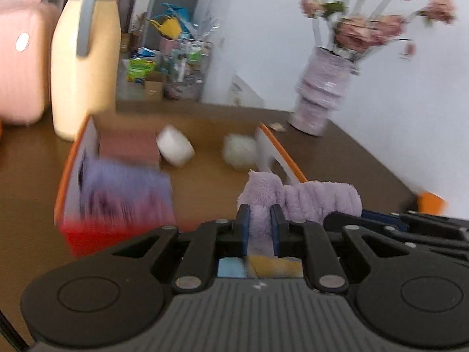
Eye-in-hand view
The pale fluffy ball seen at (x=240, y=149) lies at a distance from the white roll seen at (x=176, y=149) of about 11.5 cm.
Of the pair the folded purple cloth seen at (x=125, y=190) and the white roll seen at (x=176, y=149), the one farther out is the white roll.
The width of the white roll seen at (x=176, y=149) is 6.8 cm.
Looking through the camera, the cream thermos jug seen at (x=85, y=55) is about 28.7 cm away.
